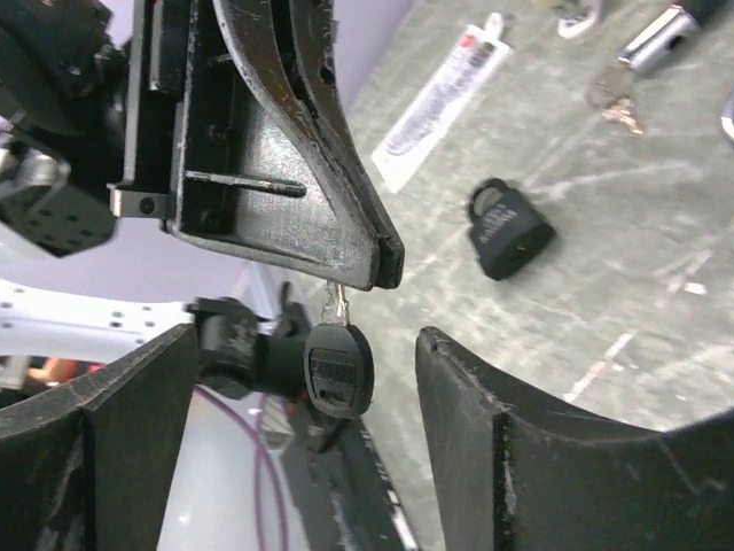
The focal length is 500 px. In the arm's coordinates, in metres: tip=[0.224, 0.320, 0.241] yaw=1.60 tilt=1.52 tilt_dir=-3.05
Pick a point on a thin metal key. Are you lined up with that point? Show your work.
Thin metal key: pixel (340, 366)
Going straight down, the gripper lands at: (309, 336)
Offset right in the image ≈ 0.010 m
Offset up in the image ≈ -0.012 m
Image right, in the arm's axes = (cos(yaw), sin(yaw)) = (cos(1.60), sin(1.60)) = (-0.029, 1.000)
Image up, in the arm's axes = (-sin(yaw), cos(yaw)) = (-1.000, -0.029)
Move = offset right × image right + offset up × image up = 0.010 × (-0.029, 1.000) + (-0.012) × (-1.000, -0.029) = (0.012, 0.010) m
Target = tip + move = (0.224, 0.320) + (0.012, 0.010) = (0.236, 0.330) m
Distance to move = √(0.012² + 0.010²) = 0.016 m
Lined up (within 0.02 m)? 0.016 < 0.02, so yes
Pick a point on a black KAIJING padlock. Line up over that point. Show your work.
Black KAIJING padlock: pixel (512, 232)
Going straight down, the gripper lands at: (309, 336)
Offset right in the image ≈ -0.031 m, ignoring height (the point only appears right of the landing spot because of the viewpoint)
Offset up in the image ≈ 0.158 m
Image right, in the arm's axes = (cos(yaw), sin(yaw)) = (cos(1.60), sin(1.60)) = (-0.029, 1.000)
Image up, in the arm's axes = (-sin(yaw), cos(yaw)) = (-1.000, -0.029)
Move = offset right × image right + offset up × image up = -0.031 × (-0.029, 1.000) + 0.158 × (-1.000, -0.029) = (-0.157, -0.036) m
Target = tip + move = (0.224, 0.320) + (-0.157, -0.036) = (0.067, 0.284) m
Distance to move = √((-0.157)² + (-0.036)²) = 0.161 m
Already lined up (within 0.02 m)? 0.161 ≥ 0.02, so no
